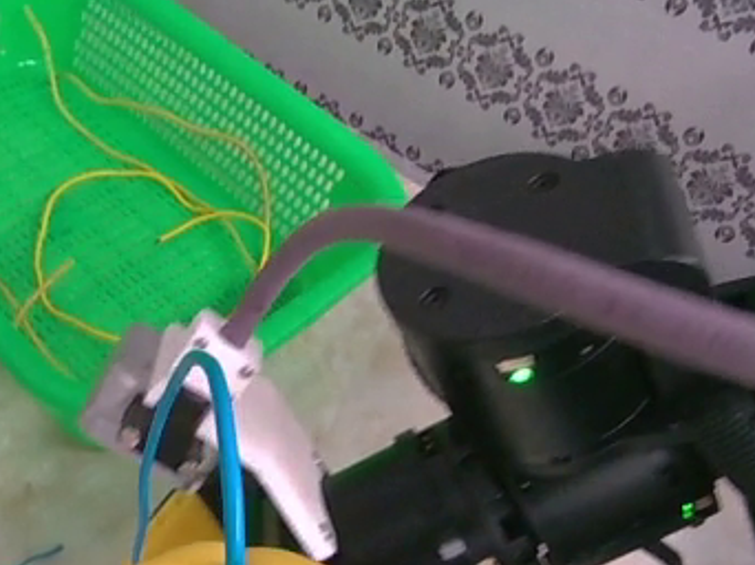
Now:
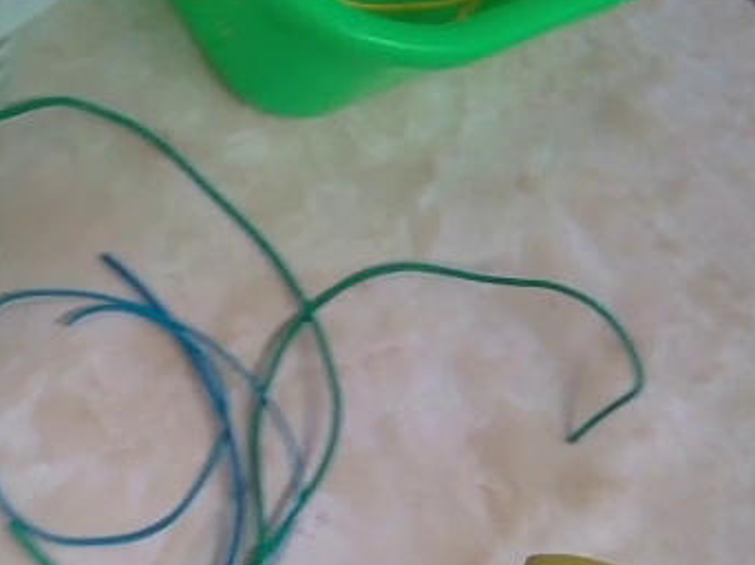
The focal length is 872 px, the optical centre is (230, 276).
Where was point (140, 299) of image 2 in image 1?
out of view
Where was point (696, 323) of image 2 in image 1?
hidden
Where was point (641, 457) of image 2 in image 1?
out of view
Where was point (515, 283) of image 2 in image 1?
hidden
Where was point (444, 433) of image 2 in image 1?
out of view
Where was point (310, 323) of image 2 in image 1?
out of view
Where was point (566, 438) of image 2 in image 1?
out of view
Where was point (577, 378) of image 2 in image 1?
out of view
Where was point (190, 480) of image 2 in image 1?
out of view
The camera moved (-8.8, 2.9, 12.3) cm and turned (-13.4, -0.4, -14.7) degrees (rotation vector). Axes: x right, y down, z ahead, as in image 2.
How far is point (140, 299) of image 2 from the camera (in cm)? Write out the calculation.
Match in image 1: out of view, so can't triangulate
Estimated depth ≈ 30.9 cm
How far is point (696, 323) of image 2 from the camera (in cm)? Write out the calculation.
Match in image 1: hidden, so can't triangulate
Estimated depth ≈ 39.2 cm
